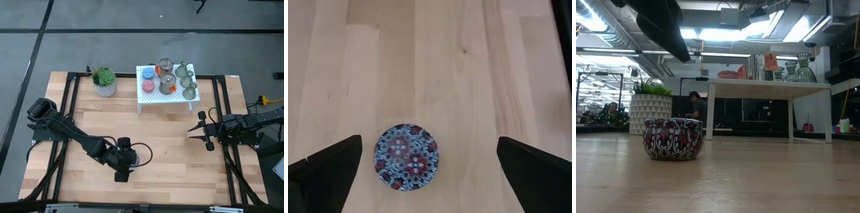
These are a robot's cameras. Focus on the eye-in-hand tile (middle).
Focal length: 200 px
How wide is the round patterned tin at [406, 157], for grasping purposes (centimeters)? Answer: 6.0 cm
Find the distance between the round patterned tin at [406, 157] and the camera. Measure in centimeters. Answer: 18.1 cm
